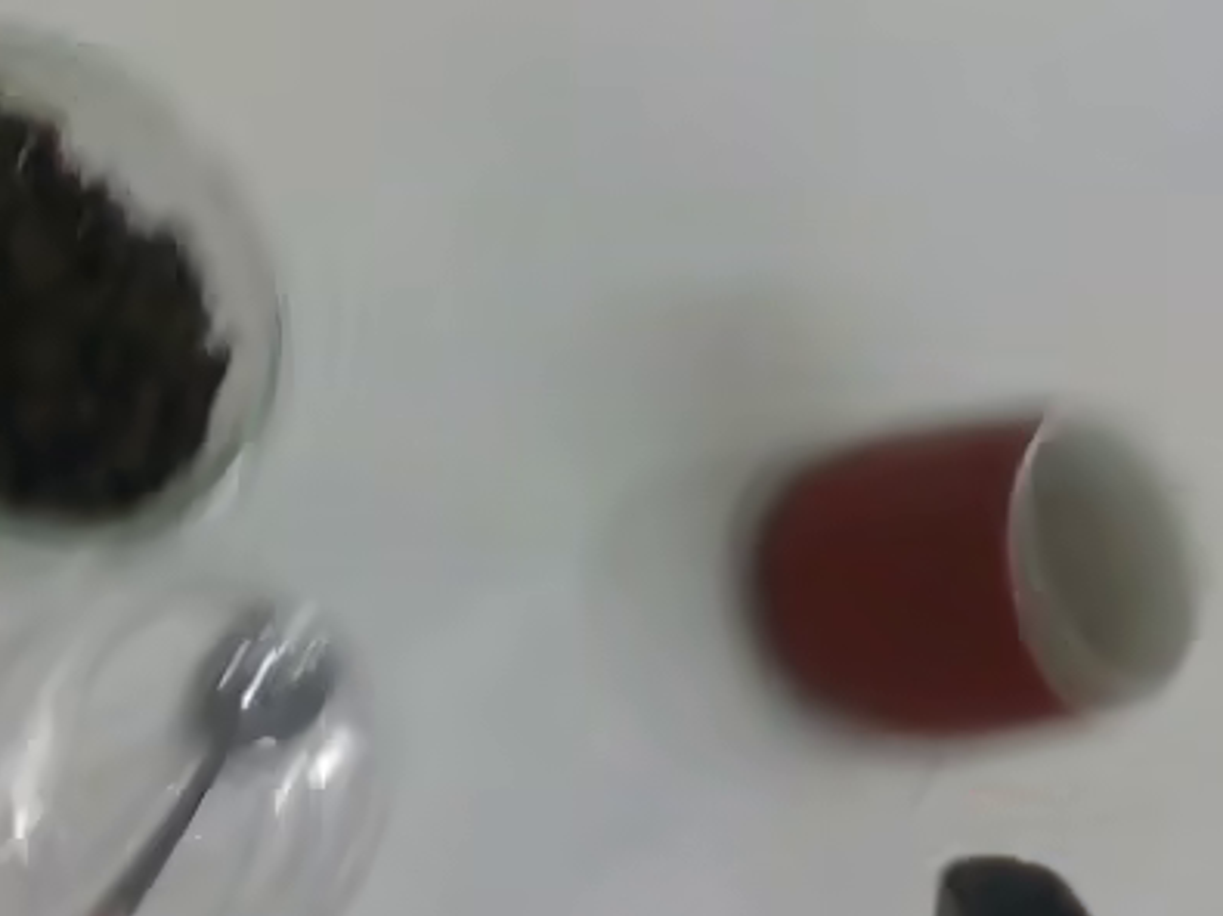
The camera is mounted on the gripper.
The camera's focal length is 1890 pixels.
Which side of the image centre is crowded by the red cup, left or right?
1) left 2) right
2)
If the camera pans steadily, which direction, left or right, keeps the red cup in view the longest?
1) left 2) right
2)
